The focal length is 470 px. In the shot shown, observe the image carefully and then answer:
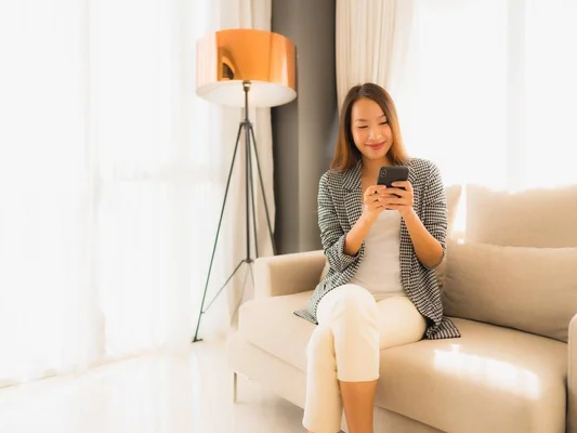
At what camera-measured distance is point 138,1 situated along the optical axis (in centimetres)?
234

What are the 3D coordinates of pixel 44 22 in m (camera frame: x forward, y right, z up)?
(2.06, -1.08, 0.86)

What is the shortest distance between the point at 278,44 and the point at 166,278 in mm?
1316

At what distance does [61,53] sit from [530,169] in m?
2.15

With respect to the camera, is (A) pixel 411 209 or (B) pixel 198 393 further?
(B) pixel 198 393

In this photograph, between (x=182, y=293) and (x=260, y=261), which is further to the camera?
(x=182, y=293)

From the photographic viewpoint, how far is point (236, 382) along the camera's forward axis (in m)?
1.87

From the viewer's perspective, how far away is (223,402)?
1.85 metres

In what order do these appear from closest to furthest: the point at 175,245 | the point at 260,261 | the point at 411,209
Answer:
the point at 411,209, the point at 260,261, the point at 175,245

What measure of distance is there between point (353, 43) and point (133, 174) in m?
1.42

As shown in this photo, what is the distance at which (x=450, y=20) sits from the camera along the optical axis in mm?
2270

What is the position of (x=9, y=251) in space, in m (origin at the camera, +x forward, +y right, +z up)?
(2.01, -1.21, -0.15)

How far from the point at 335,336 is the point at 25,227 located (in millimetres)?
1541

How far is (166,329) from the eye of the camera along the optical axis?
2.46 meters

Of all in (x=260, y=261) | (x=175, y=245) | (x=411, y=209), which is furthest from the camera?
(x=175, y=245)

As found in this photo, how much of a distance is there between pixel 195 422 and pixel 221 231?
1196mm

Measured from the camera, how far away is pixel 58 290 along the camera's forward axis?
7.03 ft

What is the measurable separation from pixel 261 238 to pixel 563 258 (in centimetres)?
177

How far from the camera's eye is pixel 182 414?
5.73 feet

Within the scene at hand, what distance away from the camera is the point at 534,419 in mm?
961

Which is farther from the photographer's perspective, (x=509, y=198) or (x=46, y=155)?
(x=46, y=155)

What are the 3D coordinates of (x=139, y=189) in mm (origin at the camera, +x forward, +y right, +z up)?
(2384, -765, 136)

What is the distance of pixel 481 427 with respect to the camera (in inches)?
40.6
